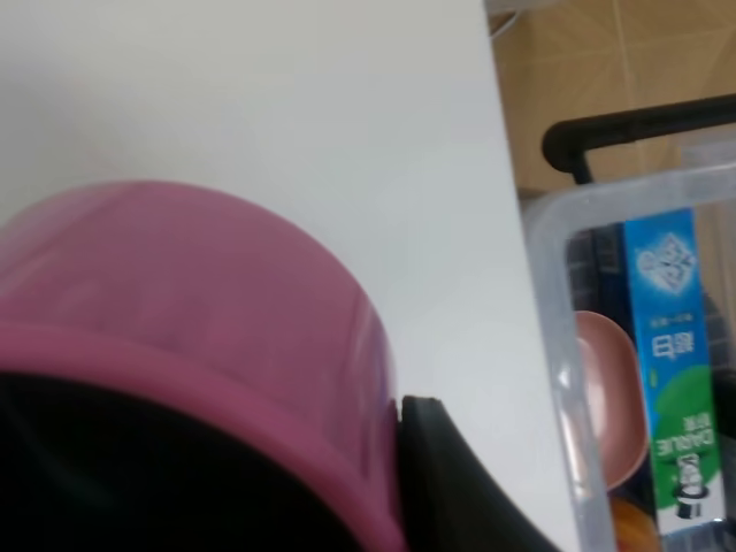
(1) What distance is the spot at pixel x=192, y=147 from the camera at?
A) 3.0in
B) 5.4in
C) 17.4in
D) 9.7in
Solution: D)
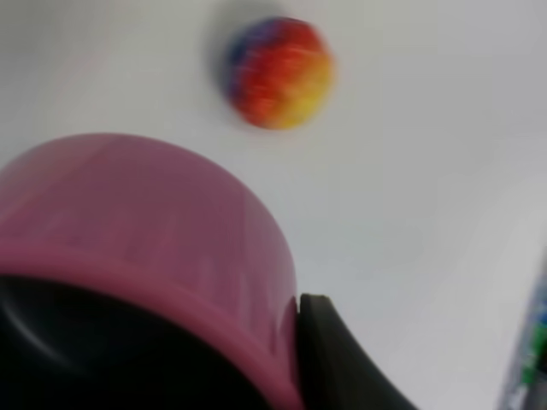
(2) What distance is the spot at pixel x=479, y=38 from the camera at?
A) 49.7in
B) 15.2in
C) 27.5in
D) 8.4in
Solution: B)
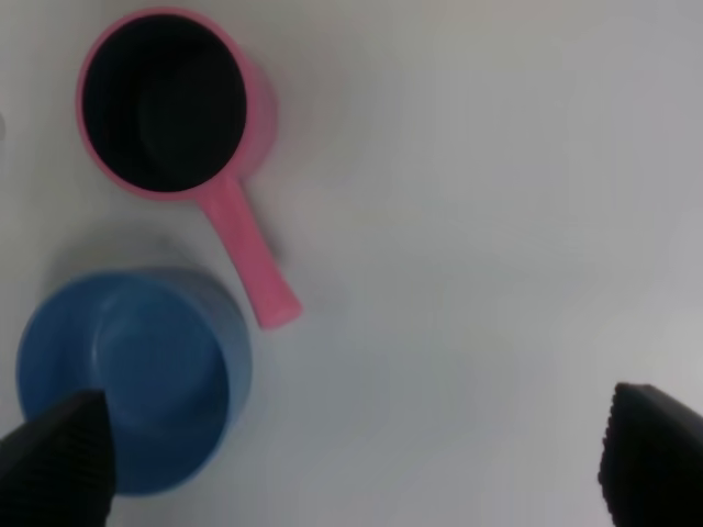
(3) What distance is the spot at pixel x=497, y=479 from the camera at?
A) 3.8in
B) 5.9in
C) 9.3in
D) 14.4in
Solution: D)
